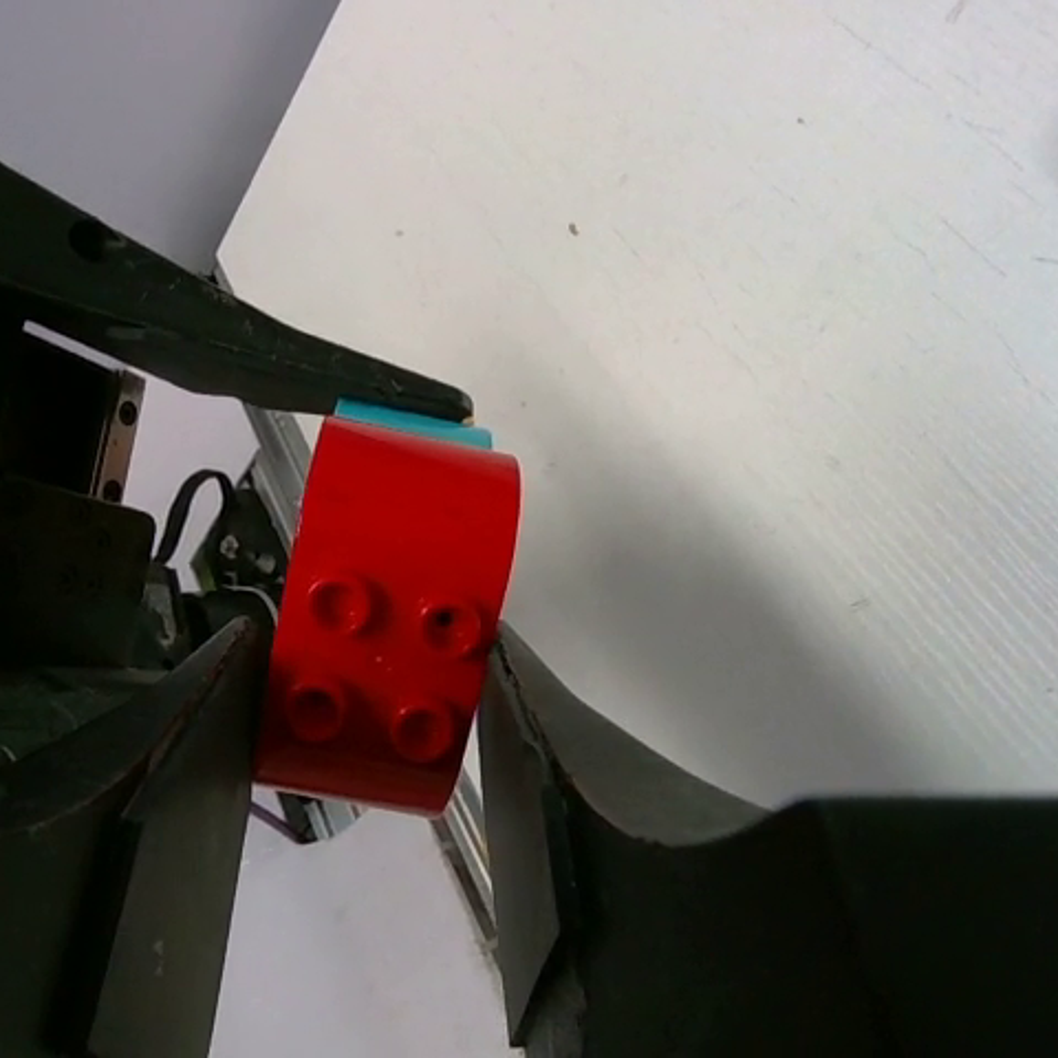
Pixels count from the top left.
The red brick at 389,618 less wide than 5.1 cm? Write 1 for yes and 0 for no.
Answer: 1
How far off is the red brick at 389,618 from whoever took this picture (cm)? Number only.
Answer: 12.6
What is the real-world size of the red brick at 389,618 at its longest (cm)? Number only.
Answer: 5.6
